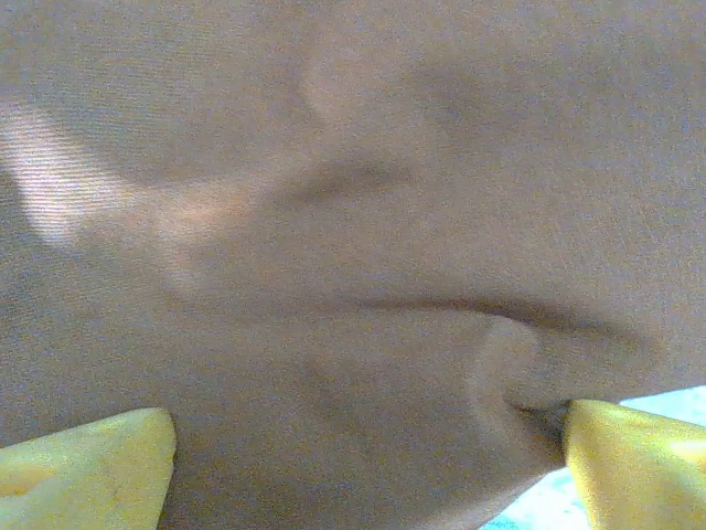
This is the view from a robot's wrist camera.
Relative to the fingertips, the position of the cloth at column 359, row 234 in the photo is higher.
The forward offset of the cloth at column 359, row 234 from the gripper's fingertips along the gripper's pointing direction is 1.9 cm.
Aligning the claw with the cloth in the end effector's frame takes 0.1 cm to the left and 3.7 cm up.
